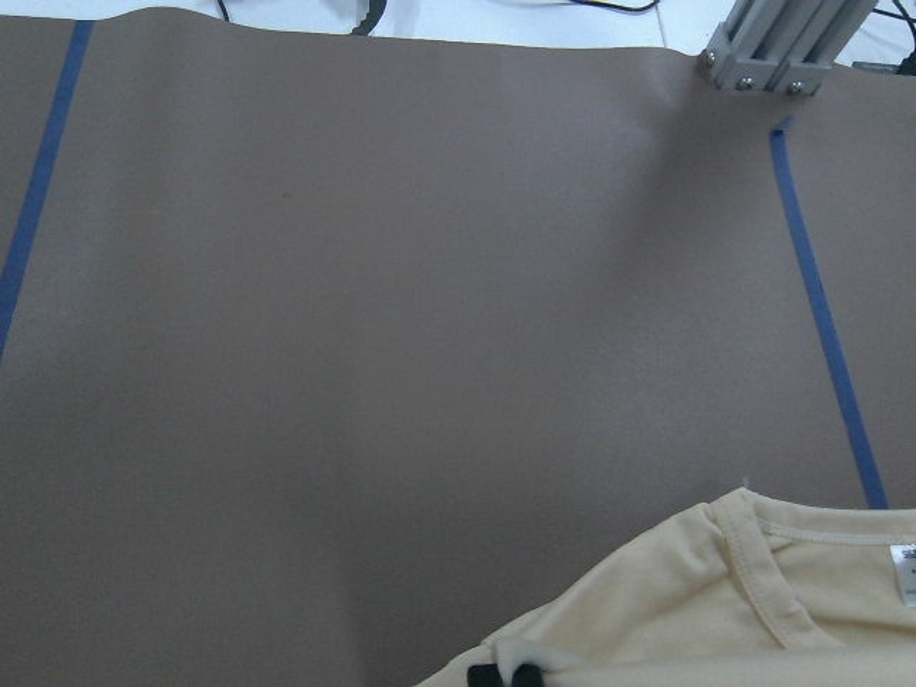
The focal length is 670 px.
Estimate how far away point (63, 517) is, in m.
0.266
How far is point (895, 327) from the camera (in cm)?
34.8
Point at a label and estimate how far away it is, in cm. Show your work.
Position in the image: (905, 554)
Opposite edges: (903, 546), (903, 598)
Size in pixels = 598 - 546 = 52 px
Real size ~ 2.3 cm
Distance from the camera = focal length * real size / size in pixels = 670 * 2.3 / 52 = 29.6 cm
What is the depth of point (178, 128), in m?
0.349
